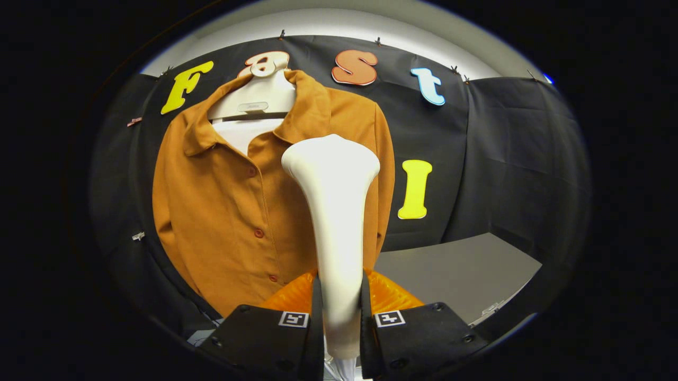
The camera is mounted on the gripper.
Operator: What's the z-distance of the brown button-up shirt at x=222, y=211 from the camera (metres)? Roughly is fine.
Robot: The depth is 0.21m.
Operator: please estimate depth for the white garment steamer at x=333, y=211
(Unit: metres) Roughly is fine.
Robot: About 0.12m.
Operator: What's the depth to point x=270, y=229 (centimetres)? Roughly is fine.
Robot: Close to 22cm.
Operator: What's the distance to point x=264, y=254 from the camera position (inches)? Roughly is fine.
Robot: I'd estimate 9in.
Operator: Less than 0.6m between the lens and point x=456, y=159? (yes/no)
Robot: no
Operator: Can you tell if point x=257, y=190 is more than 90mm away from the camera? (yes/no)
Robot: yes
